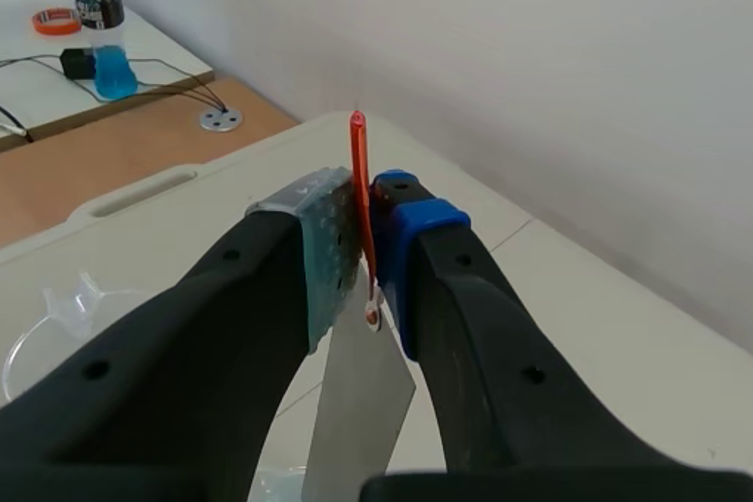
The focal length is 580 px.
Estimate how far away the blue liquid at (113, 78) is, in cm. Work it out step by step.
Physical size ≈ 9.2 cm
Edge pixels: (103, 46), (120, 98)
Size in the image = √((120 − 103)² + (98 − 46)²) = 55 px
Distance from the camera = focal length × physical size / size in the image = 580 × 9.2 / 55 = 97.0 cm
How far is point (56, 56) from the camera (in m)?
1.088
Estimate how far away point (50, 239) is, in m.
0.482
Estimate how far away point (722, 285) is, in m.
0.629
